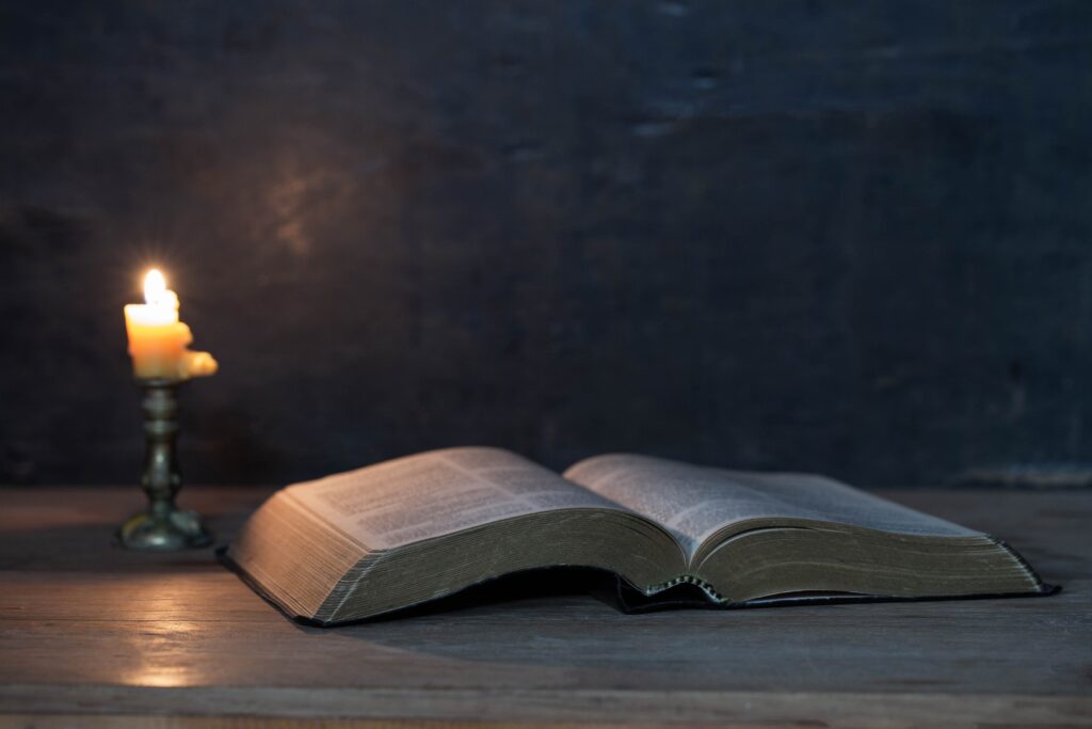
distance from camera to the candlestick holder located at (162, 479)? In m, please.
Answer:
0.804 meters
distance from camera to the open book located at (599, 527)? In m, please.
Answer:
0.683 meters
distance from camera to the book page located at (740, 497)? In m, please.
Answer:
0.734 meters
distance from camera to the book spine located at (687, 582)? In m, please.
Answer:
0.693 meters
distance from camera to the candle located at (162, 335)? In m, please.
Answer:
0.788 meters
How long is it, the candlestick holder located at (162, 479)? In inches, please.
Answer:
3.0 inches
